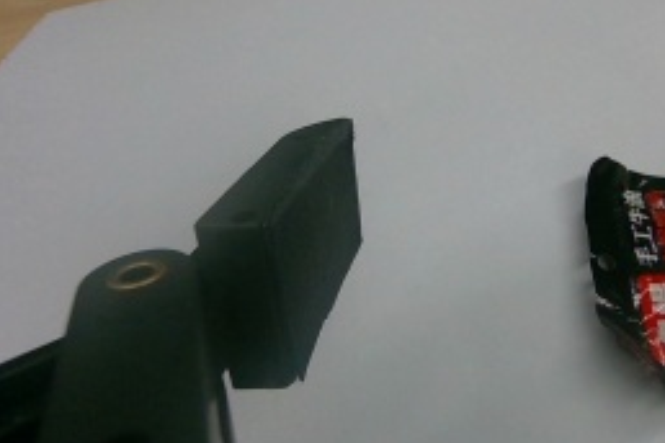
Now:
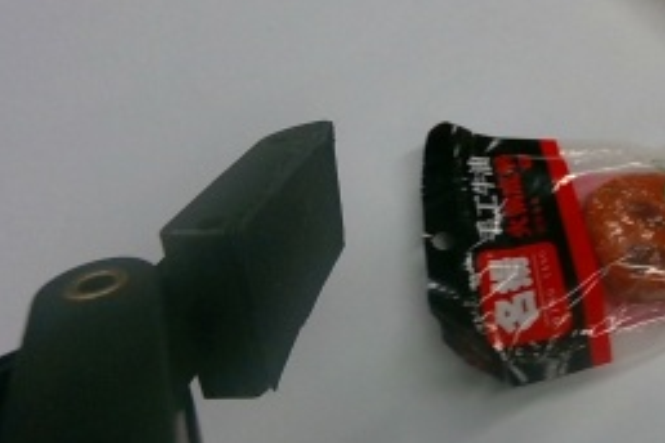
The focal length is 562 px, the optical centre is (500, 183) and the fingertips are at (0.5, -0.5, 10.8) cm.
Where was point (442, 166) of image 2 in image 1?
[603, 196]
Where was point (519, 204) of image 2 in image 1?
out of view
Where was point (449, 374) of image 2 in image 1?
[614, 384]
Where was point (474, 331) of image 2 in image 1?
[640, 345]
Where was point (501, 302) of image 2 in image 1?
[663, 321]
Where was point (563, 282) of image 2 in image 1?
out of view
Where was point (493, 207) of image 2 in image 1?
[649, 236]
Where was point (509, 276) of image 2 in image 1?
out of view
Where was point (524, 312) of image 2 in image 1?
out of view
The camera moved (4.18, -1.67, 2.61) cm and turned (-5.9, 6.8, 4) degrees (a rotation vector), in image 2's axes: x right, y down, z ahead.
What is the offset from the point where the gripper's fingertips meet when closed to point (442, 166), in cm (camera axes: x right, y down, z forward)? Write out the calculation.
Match in image 1: (603, 196)
Lens distortion: small
Without the rotation = (603, 196) rotated by (5.9, -6.8, -4) degrees = (534, 133)
Disparity in x = 534 − 442 = 92 px
Pixels from centre = 534 − 500 = 34 px
Depth = (focal length × move right − pixels from centre × move ahead) ÷ disparity = (562 × 4.18 − 34 × 2.61) ÷ 92 = (2349.16 − 88.74) ÷ 92 = 2260.42 ÷ 92 = 24.6 cm
Right of the camera = (x − centre x) × depth ÷ focal length = (442 − 500) × 24.6 ÷ 562 = -2.5 cm
Down from the camera = (y − centre y) × depth ÷ focal length = (166 − 183) × 24.6 ÷ 562 = -0.7 cm
Offset = (right, down, depth) − fingertips = (-2.5, -0.7, 24.6) − (0.5, -0.5, 10.8) = (-3.0, -0.2, 13.8) cm
Would the fingertips close on that exact spot? no
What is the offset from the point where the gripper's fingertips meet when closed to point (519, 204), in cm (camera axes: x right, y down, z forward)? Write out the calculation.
Match in image 1: out of view, so can't triangulate
Depth by eye ≈ 24.3 cm
Right of the camera = (x − centre x) × depth ÷ focal length = (519 − 500) × 24.3 ÷ 562 = 0.8 cm
Down from the camera = (y − centre y) × depth ÷ focal length = (204 − 183) × 24.3 ÷ 562 = 0.9 cm
Offset = (right, down, depth) − fingertips = (0.8, 0.9, 24.3) − (0.5, -0.5, 10.8) = (0.3, 1.4, 13.5) cm
Would the fingertips close on that exact spot? no
